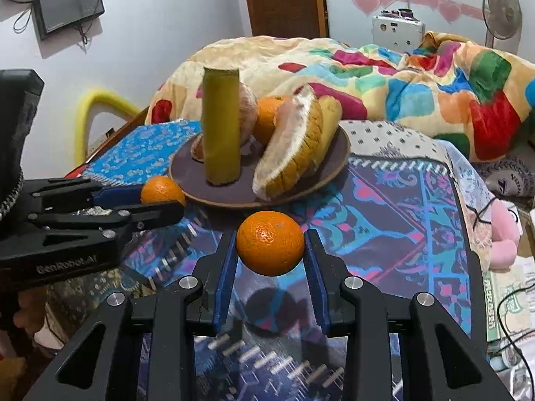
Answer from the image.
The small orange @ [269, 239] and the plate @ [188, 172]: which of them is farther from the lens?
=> The plate
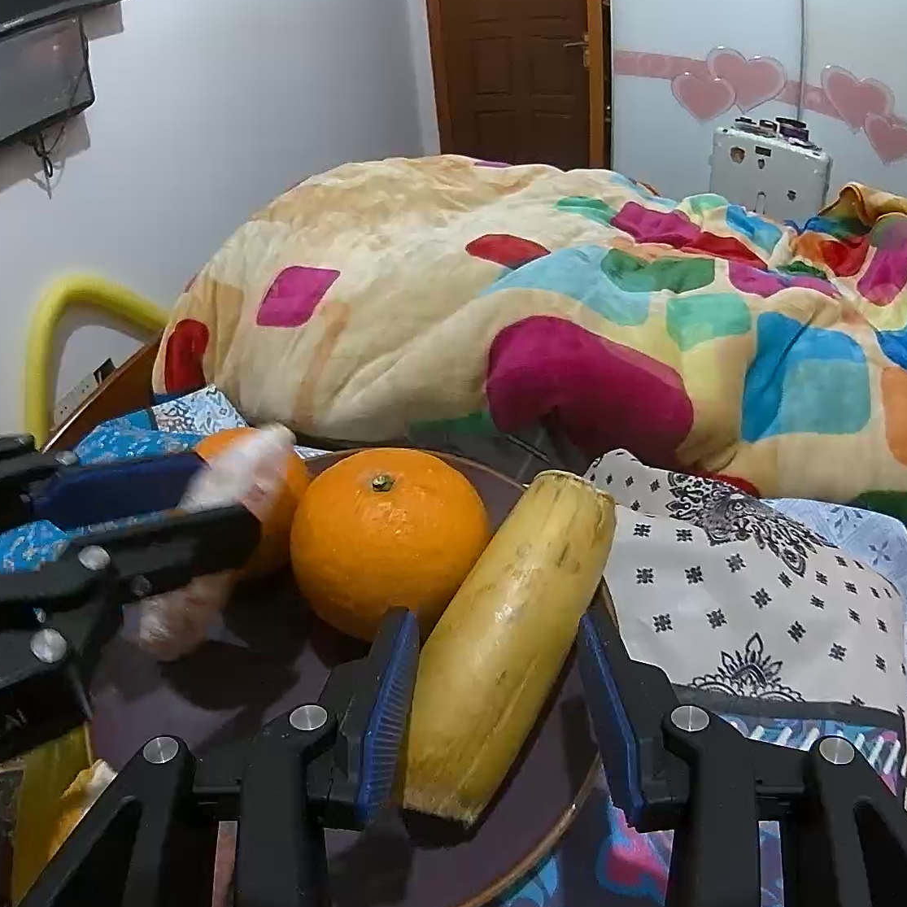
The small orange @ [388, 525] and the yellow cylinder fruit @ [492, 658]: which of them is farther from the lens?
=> The small orange
